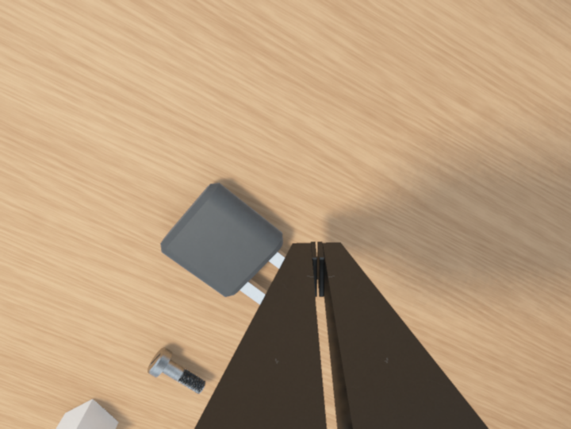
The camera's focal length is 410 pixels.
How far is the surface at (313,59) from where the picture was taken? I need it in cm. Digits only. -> 16.5
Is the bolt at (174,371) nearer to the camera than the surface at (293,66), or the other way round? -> surface at (293,66)
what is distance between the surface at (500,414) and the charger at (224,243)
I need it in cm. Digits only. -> 19.8
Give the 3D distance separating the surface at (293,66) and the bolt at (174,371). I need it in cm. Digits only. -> 16.7
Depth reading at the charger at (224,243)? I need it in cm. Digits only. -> 18.3
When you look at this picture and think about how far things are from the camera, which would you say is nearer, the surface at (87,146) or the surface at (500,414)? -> surface at (87,146)
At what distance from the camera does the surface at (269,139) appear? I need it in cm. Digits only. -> 17.9
